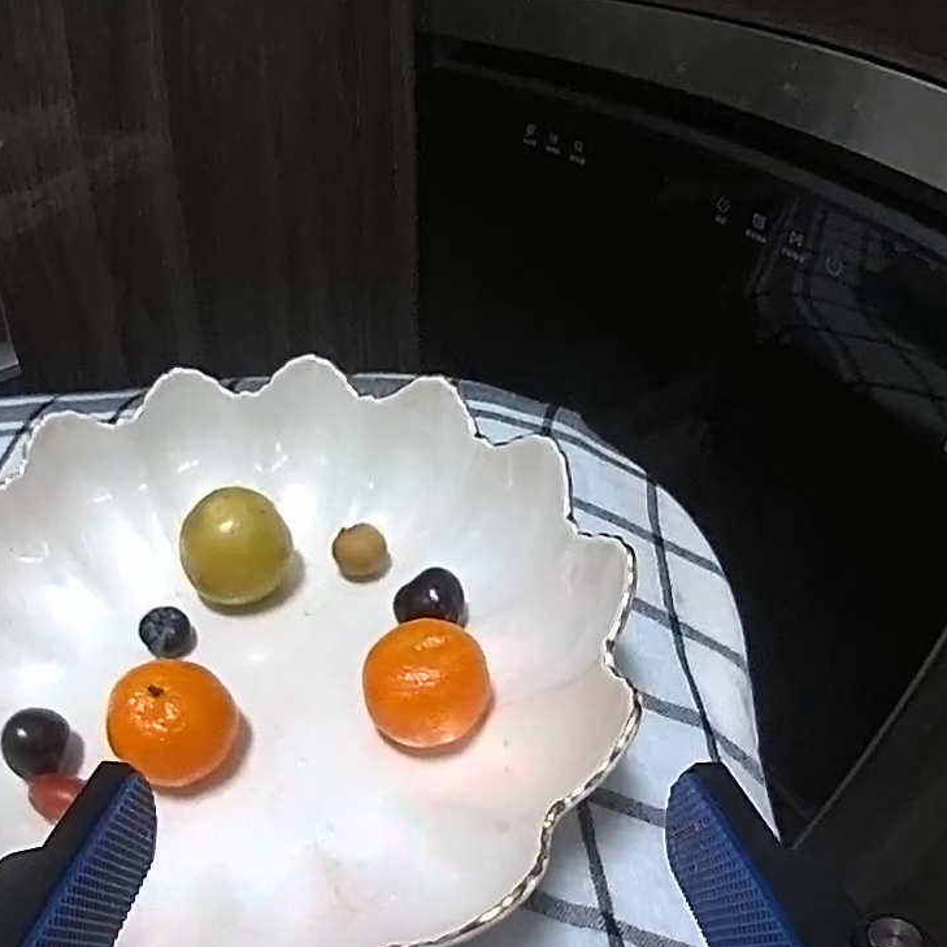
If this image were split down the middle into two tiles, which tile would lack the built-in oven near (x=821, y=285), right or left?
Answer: left
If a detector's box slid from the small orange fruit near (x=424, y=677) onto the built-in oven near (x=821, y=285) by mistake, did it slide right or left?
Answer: right
